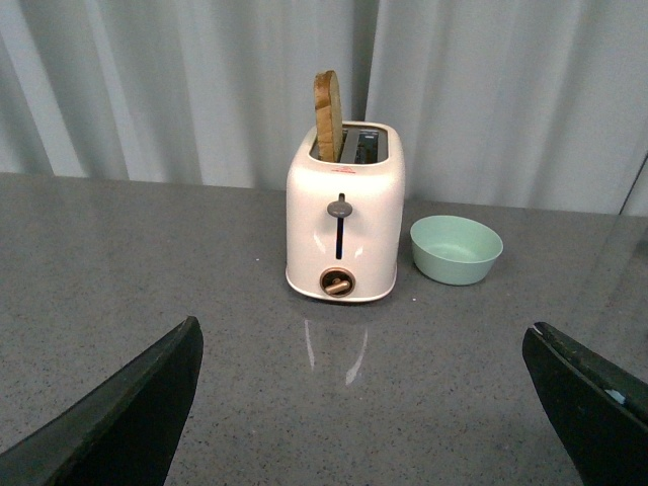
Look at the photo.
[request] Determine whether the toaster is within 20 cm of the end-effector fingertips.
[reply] No.
